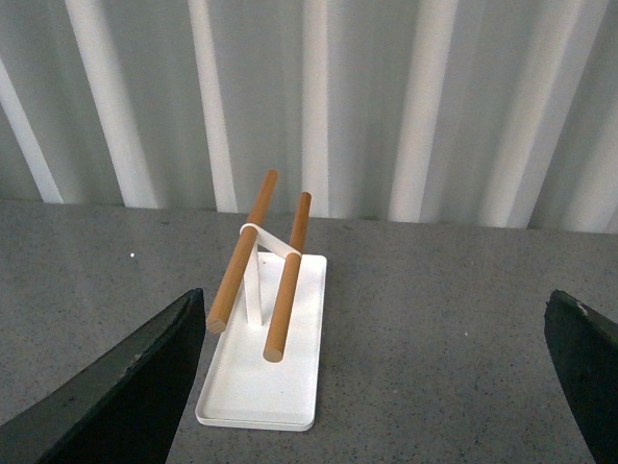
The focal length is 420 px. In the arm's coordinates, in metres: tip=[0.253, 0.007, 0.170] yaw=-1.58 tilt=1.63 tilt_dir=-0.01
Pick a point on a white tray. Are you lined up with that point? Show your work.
White tray: pixel (260, 381)
Spot straight below the gripper: below the image
Gap right in the image ≈ -0.073 m
Gap up in the image ≈ 0.214 m
Image right, in the arm's axes = (cos(yaw), sin(yaw)) = (cos(-1.58), sin(-1.58)) = (-0.009, -1.000)
Image up, in the arm's axes = (-sin(yaw), cos(yaw)) = (1.000, -0.009)
Move = gap right * image right + gap up * image up = -0.073 * (-0.009, -1.000) + 0.214 * (1.000, -0.009) = (0.215, 0.071) m
Target = tip + move = (0.253, 0.007) + (0.215, 0.071) = (0.468, 0.078) m
Length of the move = sqrt(0.215^2 + 0.071^2) = 0.226 m
Lined up (within 0.02 m)? 0.226 >= 0.02, so no
